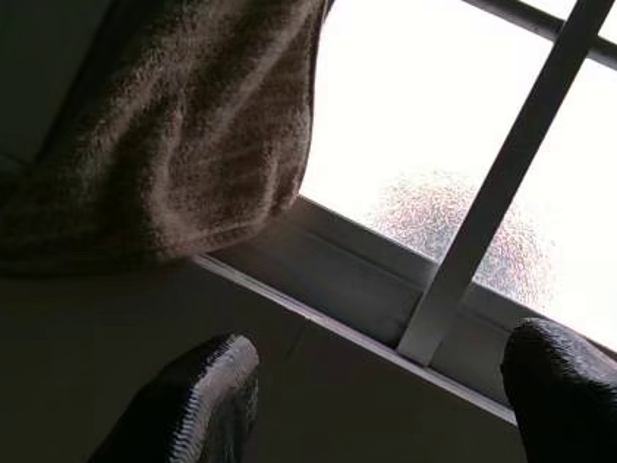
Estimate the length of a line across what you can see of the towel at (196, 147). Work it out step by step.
Physical span ≈ 12.1 cm
Edge pixels: (85, 59), (279, 213)
Apparent span = sqrt((279 - 85)^2 + (213 - 59)^2) = 248 px
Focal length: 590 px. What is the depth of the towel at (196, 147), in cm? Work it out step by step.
Distance = focal length * physical span / apparent span = 590 * 12.1 / 248 = 28.8 cm
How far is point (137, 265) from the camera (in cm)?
25.8
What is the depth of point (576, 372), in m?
0.079
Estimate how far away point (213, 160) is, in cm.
29.6
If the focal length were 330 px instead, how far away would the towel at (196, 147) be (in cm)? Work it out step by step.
Distance = focal length * physical span / apparent span = 330 * 12.1 / 248 = 16.1 cm
